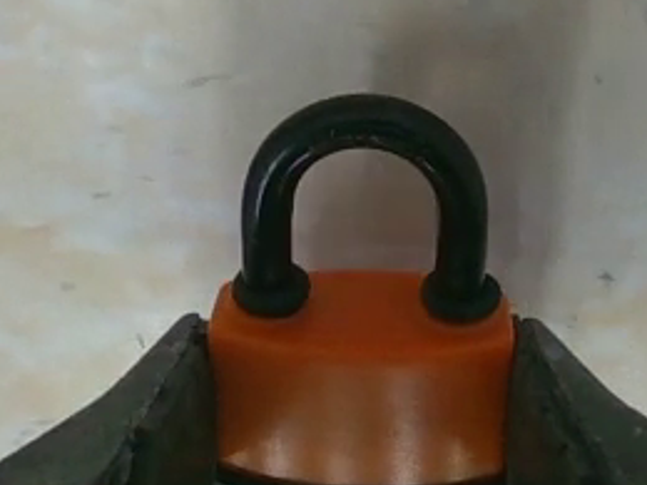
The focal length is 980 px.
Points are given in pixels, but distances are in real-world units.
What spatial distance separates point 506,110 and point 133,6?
0.057 metres

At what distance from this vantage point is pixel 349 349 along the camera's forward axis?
124 mm

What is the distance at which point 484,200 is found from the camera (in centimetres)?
12.3

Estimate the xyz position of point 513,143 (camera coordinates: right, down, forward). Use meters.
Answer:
(0.028, -0.015, 0.142)

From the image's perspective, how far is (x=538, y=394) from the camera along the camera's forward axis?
114 millimetres

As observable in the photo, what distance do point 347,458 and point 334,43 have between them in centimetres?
5.8

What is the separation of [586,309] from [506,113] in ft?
0.122

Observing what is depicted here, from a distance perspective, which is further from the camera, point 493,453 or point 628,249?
point 628,249

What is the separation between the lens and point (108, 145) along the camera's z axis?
15.8 cm

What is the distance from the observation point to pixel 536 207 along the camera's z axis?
14.7cm

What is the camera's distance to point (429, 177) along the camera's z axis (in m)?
0.122

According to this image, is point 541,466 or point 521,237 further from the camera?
point 521,237

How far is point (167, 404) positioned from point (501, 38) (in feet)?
0.221

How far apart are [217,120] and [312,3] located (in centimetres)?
2.5

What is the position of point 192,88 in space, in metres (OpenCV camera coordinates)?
(-0.020, -0.024, 0.149)

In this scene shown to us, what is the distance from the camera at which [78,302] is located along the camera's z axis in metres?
0.179

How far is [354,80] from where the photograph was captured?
142 millimetres

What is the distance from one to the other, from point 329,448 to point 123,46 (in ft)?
0.223

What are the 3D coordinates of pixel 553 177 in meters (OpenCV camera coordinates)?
(0.034, -0.010, 0.144)

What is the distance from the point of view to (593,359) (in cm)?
16.1
